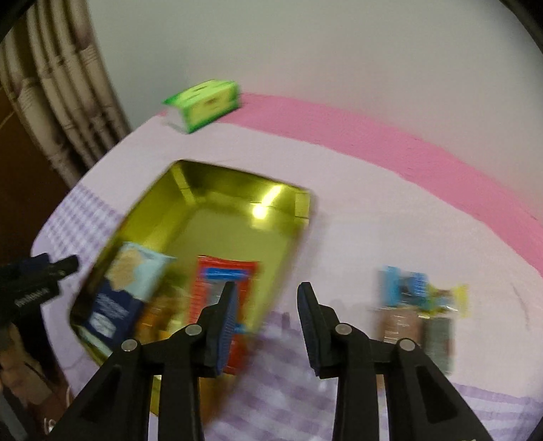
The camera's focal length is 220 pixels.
So how far is the point at (x=152, y=155) from the point at (x=93, y=182)? Answer in inches. No need to be exact.
Approximately 6 in
Point to the red packet, then give the depth in inches.
(x=226, y=275), 8 in
